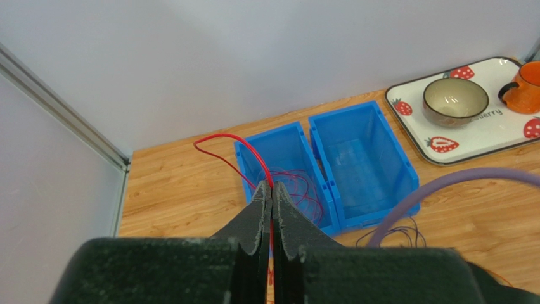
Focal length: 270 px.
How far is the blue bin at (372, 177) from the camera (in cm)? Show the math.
Real span ≈ 23.6 cm
Edges: (345, 108), (384, 216)
Span in the image = sqrt((384 - 345)^2 + (216 - 108)^2) = 115 px
Depth = focal length * real span / span in the image = 270 * 23.6 / 115 = 55.4 cm
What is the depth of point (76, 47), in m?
0.53
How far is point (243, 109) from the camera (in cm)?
73.8
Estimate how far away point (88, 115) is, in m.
0.67
